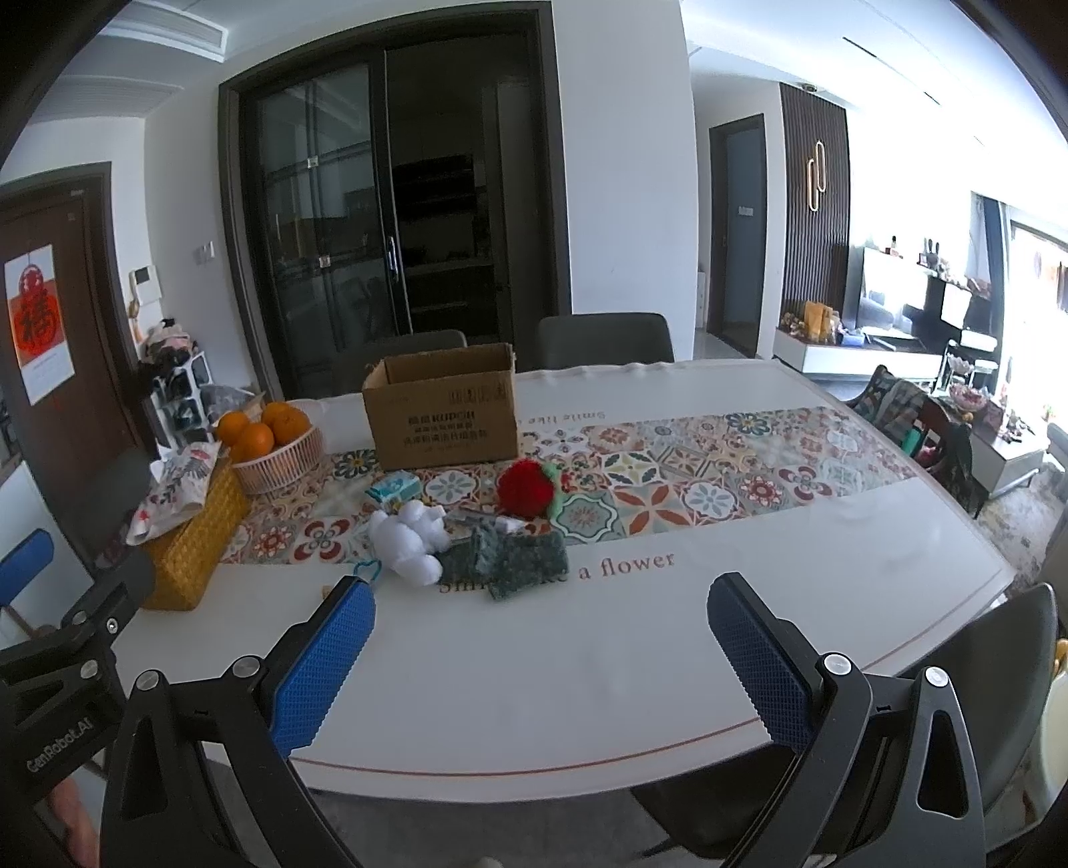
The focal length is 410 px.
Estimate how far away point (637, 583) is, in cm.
43.1
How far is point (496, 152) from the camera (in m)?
1.46
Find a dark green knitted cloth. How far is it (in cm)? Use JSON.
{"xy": [511, 561], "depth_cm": 45.2}
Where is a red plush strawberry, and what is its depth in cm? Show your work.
Position in the image: (528, 488)
Edge pixels: (497, 488), (560, 488)
Apparent size = 560 - 497 = 63 px
Physical size: about 8.2 cm
Depth = focal length * physical size / apparent size = 410 * 8.2 / 63 = 53.4 cm
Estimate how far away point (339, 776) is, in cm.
24.7
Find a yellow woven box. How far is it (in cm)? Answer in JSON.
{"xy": [191, 541], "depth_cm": 40.8}
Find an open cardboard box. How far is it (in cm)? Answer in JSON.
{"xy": [442, 411], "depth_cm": 59.0}
